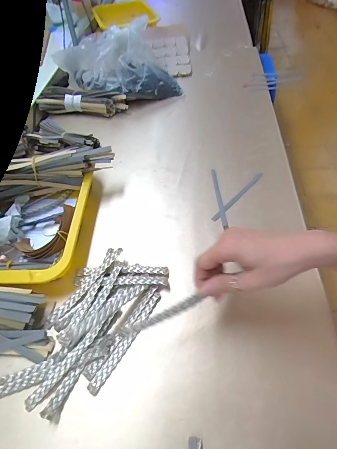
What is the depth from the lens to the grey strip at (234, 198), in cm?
47.2
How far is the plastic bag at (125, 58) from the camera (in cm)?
67.0
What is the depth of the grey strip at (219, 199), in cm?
47.3
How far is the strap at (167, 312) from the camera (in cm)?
30.4
